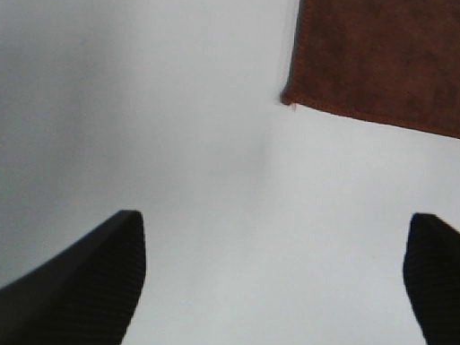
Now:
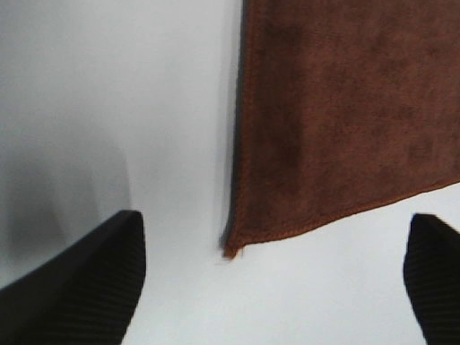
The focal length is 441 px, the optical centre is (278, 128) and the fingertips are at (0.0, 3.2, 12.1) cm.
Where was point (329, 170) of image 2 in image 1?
[364, 76]
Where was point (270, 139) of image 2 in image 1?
[321, 32]
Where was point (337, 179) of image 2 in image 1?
[371, 87]
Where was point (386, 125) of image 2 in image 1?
[414, 60]
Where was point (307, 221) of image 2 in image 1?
[344, 108]
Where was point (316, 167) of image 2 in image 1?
[354, 68]
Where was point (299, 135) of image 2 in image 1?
[343, 38]
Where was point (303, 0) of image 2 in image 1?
out of view
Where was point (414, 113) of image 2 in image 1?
[439, 61]
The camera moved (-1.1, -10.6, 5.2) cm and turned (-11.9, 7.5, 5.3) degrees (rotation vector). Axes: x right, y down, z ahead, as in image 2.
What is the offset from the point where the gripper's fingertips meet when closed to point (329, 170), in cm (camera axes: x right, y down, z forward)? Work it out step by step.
Match in image 1: (364, 76)
Lens distortion: small
Without the rotation = (364, 76) rotated by (11.9, -7.5, -5.3) degrees = (298, -24)
Disparity in y = -24 - 170 = -194 px
Pixels from centre = -24 - 128 = -152 px
Depth = (focal length · move down - pixels from centre · move ahead) / disparity = (441 · (-10.6) - (-152) · 5.2) / (-194) = (-4674.6 - (-790.4)) / (-194) = -3884.2 / (-194) = 20.0 cm
Right of the camera = (x - centre x) · depth / focal length = (329 - 278) · 20.0 / 441 = 2.3 cm
Down from the camera = (y - centre y) · depth / focal length = (170 - 128) · 20.0 / 441 = 1.9 cm
Offset = (right, down, depth) - fingertips = (2.3, 1.9, 20.0) - (0.0, 3.2, 12.1) = (2.3, -1.3, 7.9) cm
Between the fingers? no
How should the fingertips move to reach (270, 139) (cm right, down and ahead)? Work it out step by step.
Match in image 1: (321, 32)
Lens distortion: small
Without the rotation = (321, 32) rotated by (11.9, -7.5, -5.3) degrees = (250, -71)
Disparity in y = -71 - 139 = -210 px
Pixels from centre = -71 - 128 = -199 px
Depth = (focal length · move down - pixels from centre · move ahead) / disparity = (441 · (-10.6) - (-199) · 5.2) / (-210) = (-4674.6 - (-1034.8)) / (-210) = -3639.8 / (-210) = 17.3 cm
Right of the camera = (x - centre x) · depth / focal length = (270 - 278) · 17.3 / 441 = -0.3 cm
Down from the camera = (y - centre y) · depth / focal length = (139 - 128) · 17.3 / 441 = 0.4 cm
Offset = (right, down, depth) - fingertips = (-0.3, 0.4, 17.3) - (0.0, 3.2, 12.1) = (-0.3, -2.8, 5.2) cm
Between the fingers? no
